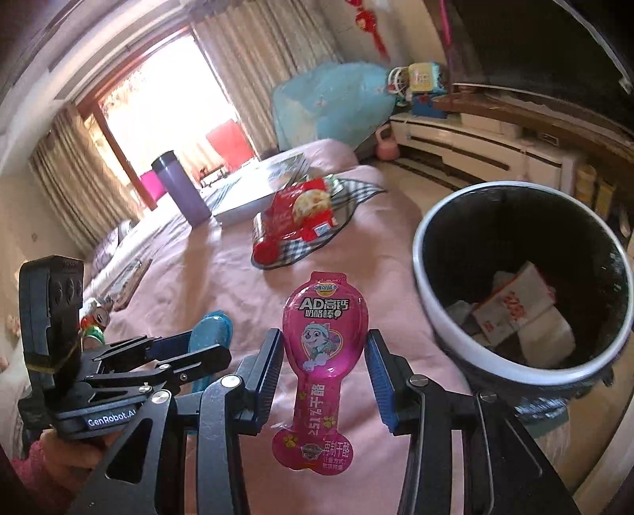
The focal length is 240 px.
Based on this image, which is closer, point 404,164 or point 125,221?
point 404,164

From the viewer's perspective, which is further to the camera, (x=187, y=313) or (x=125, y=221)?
(x=125, y=221)

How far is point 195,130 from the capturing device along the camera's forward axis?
8.647 feet

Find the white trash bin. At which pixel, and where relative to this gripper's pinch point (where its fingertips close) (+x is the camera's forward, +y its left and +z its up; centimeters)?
[514, 372], offset (-4.3, -9.7, -1.5)

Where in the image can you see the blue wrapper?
(210, 326)

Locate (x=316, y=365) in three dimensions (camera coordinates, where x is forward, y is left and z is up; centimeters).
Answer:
(10.4, 0.2, -4.2)

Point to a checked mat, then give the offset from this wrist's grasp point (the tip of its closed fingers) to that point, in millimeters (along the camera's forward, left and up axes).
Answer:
(317, 246), offset (131, 5, 63)

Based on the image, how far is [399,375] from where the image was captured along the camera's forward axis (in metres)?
0.08

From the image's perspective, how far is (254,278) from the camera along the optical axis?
26.7cm

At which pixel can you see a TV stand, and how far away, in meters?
(475, 147), 0.806 meters

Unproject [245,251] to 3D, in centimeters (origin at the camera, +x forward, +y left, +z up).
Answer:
(31.7, 10.2, 2.7)

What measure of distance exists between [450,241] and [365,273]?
3.50 inches

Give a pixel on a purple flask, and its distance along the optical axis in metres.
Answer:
(182, 189), 0.450 metres

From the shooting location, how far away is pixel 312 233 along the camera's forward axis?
0.27 metres

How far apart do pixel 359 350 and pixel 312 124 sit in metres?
1.65

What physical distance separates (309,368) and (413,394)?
0.164 feet

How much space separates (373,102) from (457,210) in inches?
58.61

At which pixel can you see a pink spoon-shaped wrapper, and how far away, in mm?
(323, 317), 110 mm

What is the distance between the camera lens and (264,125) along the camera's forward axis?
195.5 centimetres

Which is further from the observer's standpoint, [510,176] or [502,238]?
[510,176]

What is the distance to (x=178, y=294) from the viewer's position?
31.4cm

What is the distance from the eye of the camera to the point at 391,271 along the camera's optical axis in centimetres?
18.5

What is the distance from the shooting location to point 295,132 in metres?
1.68
